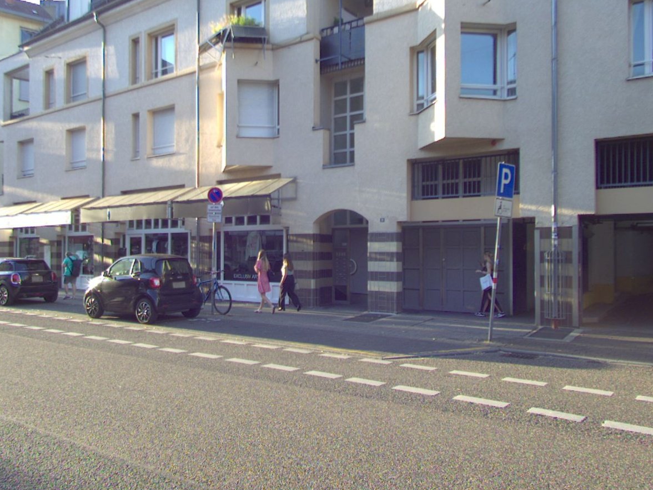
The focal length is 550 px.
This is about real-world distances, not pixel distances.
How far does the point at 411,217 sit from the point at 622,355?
5.96 meters

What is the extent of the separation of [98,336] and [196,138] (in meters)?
9.16

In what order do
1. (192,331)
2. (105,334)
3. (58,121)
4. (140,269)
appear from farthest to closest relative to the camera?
(58,121) > (140,269) > (192,331) > (105,334)

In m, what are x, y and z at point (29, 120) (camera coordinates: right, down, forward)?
(-13.27, -5.42, 23.37)

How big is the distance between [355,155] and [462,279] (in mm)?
4147

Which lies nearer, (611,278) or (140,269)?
(140,269)

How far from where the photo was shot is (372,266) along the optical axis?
47.4 ft

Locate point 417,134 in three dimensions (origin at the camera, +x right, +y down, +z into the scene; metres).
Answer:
(2.19, -2.61, 13.86)

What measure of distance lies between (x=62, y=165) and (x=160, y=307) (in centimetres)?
1295

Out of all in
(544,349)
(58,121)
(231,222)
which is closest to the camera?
(544,349)

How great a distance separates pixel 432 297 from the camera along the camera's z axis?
49.8ft

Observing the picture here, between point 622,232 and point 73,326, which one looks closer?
point 73,326

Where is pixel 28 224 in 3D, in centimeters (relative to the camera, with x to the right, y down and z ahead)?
(-1191, -80, 2096)

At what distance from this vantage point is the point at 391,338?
10.8 meters

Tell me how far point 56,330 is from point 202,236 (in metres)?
7.32

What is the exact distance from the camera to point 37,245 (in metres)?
23.9

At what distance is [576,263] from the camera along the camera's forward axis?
12009 millimetres

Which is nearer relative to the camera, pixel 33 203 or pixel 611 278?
pixel 611 278

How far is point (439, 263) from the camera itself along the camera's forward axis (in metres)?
15.1

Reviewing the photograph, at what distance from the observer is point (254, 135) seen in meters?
16.3

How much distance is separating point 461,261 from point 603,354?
5.58 meters

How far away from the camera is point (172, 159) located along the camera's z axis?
18389 mm

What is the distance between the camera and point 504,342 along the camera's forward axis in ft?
33.9
